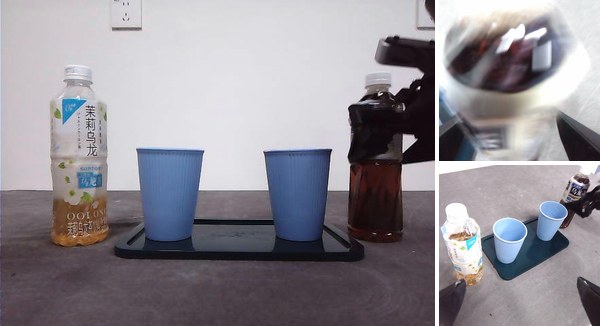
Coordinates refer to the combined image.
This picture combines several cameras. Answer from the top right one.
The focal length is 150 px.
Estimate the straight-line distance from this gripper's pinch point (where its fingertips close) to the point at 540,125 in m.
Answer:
0.106

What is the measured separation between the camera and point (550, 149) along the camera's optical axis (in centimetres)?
19.8

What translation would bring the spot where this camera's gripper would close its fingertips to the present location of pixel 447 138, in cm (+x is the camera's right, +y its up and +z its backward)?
(-3.8, -0.5, 3.4)

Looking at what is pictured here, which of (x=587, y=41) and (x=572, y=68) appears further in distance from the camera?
(x=587, y=41)

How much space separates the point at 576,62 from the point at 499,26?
0.203 m

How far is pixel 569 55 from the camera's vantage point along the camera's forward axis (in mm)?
310

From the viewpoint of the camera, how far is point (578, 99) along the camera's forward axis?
0.805 ft

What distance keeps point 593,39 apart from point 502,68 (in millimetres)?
212

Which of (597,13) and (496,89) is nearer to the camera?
(496,89)

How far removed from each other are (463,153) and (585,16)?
409 millimetres

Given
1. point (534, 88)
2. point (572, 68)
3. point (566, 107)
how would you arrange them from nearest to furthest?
point (566, 107) < point (534, 88) < point (572, 68)

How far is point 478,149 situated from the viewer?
0.638 ft

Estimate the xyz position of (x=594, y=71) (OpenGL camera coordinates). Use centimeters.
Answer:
(13.5, 1.5, -28.2)

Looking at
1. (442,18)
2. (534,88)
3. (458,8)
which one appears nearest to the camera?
(534,88)

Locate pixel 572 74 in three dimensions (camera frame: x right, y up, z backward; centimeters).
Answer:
(9.5, 1.0, -27.7)

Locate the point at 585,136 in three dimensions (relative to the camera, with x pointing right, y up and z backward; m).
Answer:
(0.036, -0.030, -0.085)

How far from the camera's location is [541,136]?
8.16 inches

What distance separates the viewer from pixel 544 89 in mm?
257

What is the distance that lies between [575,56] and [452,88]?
23.9 cm

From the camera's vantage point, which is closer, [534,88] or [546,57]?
[534,88]

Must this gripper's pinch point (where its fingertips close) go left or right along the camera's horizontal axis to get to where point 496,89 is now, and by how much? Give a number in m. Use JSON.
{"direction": "left", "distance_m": 0.033}

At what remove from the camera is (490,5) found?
1.439 ft

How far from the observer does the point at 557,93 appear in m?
0.251

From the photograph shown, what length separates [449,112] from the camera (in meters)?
0.227

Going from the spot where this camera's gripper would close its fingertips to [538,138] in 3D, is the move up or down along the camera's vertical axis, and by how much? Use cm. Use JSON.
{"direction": "down", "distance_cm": 4.9}

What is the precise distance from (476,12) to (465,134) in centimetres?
34.1

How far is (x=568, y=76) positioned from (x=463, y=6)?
0.366 m
